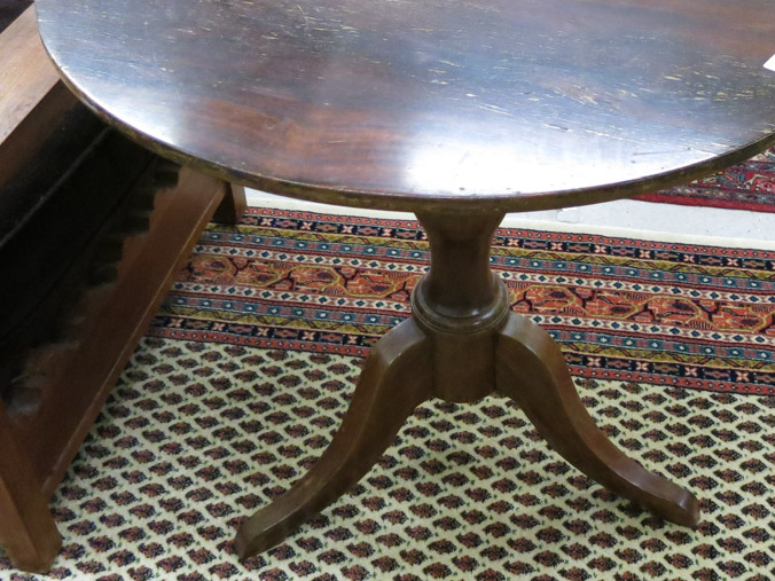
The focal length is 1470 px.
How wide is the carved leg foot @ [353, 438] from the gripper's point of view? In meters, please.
Roughly 0.059 m.
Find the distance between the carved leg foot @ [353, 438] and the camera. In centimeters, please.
Roughly 179.7 cm.
